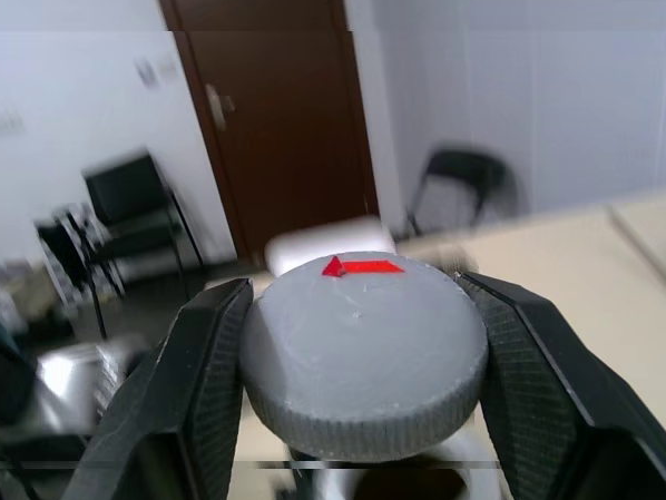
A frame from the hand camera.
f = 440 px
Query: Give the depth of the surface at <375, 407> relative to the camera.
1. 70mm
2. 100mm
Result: 1. 70mm
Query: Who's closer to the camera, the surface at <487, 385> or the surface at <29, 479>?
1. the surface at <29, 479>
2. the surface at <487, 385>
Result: 2. the surface at <487, 385>
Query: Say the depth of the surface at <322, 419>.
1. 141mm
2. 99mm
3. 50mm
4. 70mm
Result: 4. 70mm
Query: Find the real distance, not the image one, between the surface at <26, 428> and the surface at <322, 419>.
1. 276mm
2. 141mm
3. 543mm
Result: 1. 276mm
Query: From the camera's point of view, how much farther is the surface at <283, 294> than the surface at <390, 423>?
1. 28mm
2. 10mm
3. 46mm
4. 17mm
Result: 1. 28mm
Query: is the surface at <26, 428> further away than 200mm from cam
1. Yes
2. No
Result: 1. Yes
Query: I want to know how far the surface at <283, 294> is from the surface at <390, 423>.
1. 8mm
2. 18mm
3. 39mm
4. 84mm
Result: 3. 39mm
